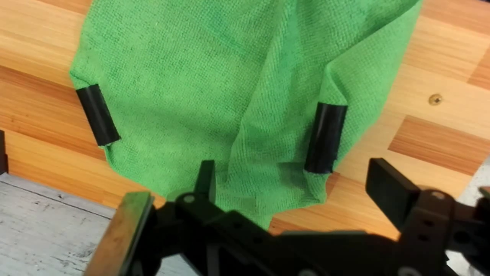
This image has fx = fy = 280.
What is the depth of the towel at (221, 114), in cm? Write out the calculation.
Real size ≈ 21.8 cm
Endpoints: (86, 114), (379, 114)
Size in pixels = 379 − 86 = 293 px
Depth = focal length × real size / size in pixels = 280 × 21.8 / 293 = 20.8 cm
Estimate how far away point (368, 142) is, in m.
0.208
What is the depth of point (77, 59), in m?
0.219
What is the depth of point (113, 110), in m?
0.227
